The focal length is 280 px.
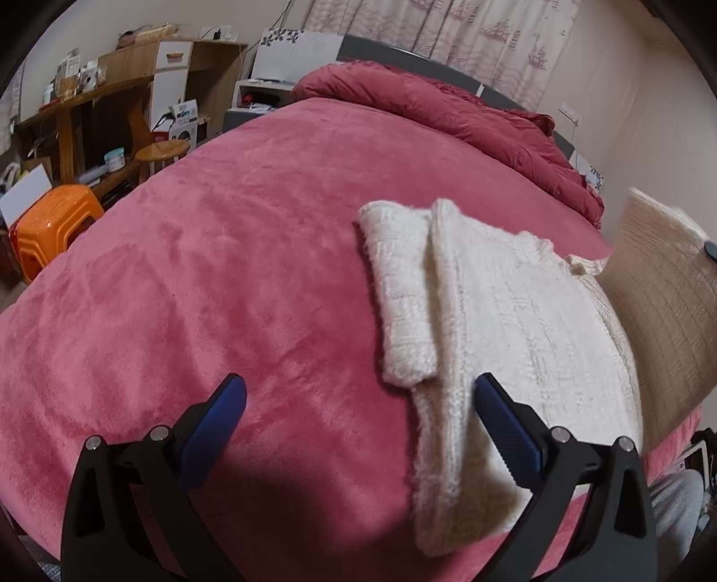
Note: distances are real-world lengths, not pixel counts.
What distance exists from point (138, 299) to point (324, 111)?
0.62 meters

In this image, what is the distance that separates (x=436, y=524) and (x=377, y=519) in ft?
0.08

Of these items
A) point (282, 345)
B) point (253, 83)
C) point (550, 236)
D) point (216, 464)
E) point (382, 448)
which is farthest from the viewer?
point (253, 83)

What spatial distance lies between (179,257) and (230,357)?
80 millimetres

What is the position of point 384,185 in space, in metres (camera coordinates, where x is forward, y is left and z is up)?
(0.292, -0.028, 0.128)

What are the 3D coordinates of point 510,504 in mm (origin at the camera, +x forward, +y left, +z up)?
(77, -65, -89)

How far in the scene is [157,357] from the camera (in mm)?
100

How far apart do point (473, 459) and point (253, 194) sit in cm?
24.4

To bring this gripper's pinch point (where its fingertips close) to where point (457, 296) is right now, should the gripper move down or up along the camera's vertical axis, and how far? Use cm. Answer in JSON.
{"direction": "up", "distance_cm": 3.5}

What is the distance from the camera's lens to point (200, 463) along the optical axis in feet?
0.21

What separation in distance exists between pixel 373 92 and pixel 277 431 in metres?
1.07

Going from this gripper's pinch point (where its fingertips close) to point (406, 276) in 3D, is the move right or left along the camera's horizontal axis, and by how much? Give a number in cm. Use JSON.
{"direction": "right", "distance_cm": 2.8}

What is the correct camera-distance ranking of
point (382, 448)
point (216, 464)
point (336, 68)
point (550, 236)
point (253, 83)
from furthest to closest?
point (253, 83), point (336, 68), point (550, 236), point (382, 448), point (216, 464)

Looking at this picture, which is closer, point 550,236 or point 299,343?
point 299,343

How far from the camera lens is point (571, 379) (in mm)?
132

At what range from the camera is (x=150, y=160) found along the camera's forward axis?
680 mm

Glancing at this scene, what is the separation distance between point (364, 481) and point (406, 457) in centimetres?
2.4

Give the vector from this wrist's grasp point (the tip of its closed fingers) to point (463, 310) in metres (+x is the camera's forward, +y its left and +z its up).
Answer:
(0.007, -0.055, 0.027)

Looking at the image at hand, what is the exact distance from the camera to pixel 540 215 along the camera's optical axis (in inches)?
19.32

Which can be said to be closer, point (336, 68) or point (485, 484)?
point (485, 484)

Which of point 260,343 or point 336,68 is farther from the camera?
point 336,68

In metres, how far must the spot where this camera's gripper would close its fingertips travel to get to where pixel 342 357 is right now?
0.01

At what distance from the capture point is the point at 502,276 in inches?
7.33

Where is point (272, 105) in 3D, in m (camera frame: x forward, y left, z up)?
(1.284, 0.524, 1.151)

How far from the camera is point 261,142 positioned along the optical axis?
12.27 inches

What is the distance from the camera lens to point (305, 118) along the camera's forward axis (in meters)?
0.45

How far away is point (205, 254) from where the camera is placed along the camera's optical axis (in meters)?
0.15
